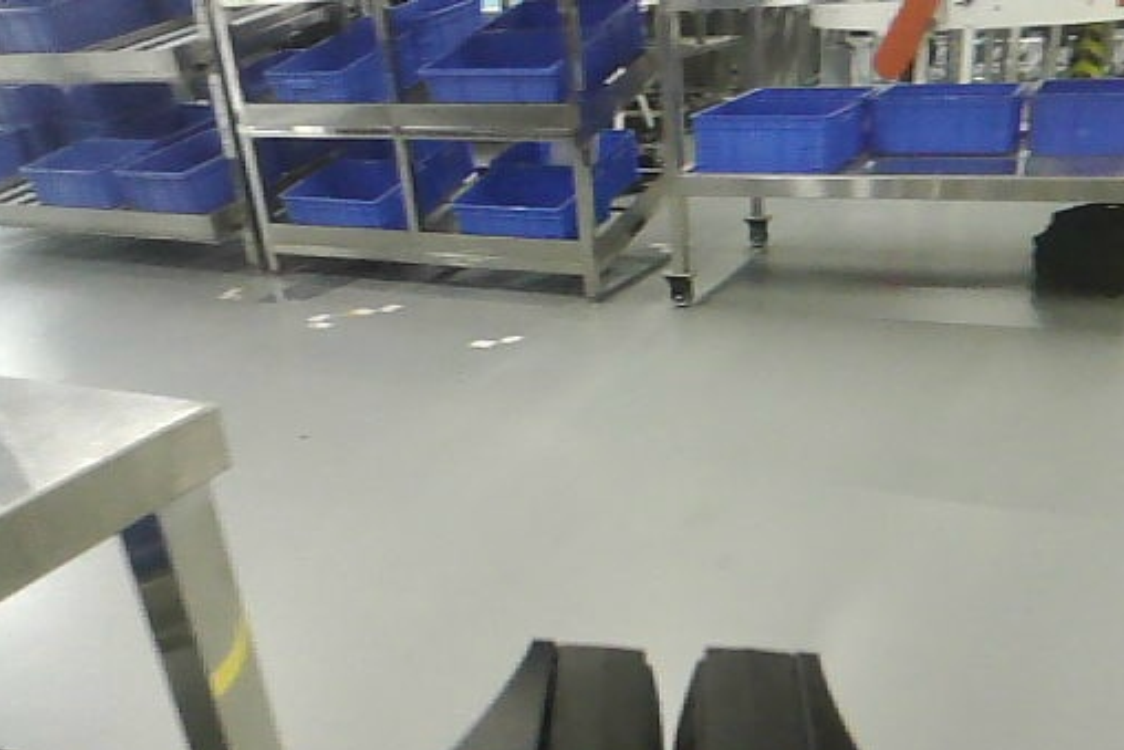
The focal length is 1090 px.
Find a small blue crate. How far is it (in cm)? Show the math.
Pixel: (771, 131)
Opposite edges: (695, 130), (864, 130)
Size in pixels = 864 − 695 = 169 px
Real size ≈ 47.6 cm
Depth = focal length × real size / size in pixels = 1090 × 47.6 / 169 = 307.0 cm
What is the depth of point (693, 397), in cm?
253.9
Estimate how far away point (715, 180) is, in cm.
300.4
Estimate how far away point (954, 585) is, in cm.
177.4
